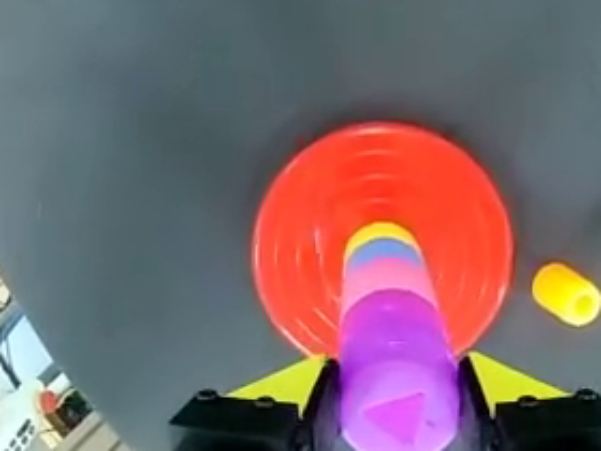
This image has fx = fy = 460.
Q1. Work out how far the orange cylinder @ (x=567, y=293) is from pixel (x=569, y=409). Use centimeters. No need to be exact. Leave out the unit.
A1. 19

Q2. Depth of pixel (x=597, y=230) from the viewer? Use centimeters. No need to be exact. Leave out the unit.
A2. 27

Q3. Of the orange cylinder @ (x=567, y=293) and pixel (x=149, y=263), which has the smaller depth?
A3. orange cylinder @ (x=567, y=293)

